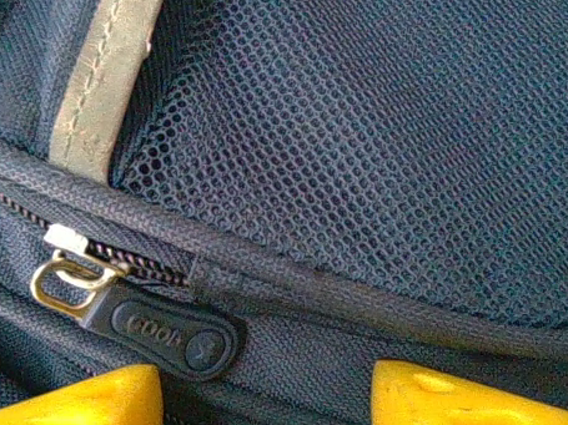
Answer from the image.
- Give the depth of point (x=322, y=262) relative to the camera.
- ~80 mm
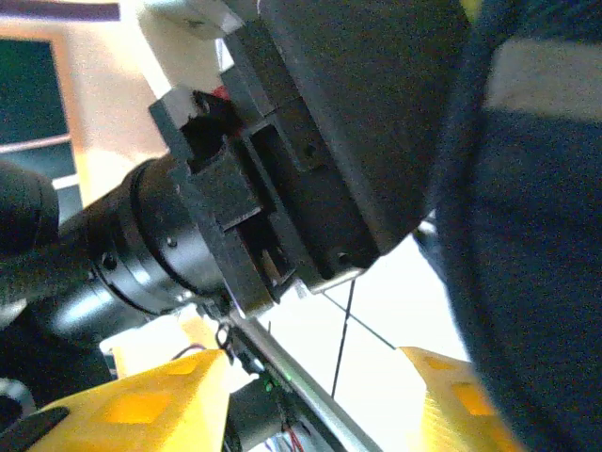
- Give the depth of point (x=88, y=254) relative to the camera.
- ~130 mm
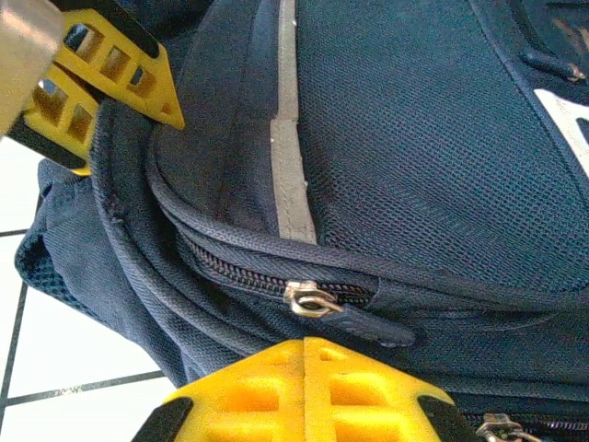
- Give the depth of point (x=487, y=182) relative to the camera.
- ~134 mm
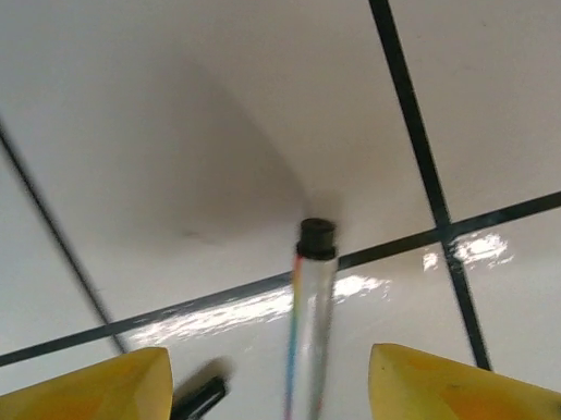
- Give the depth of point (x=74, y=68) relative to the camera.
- ~103 mm
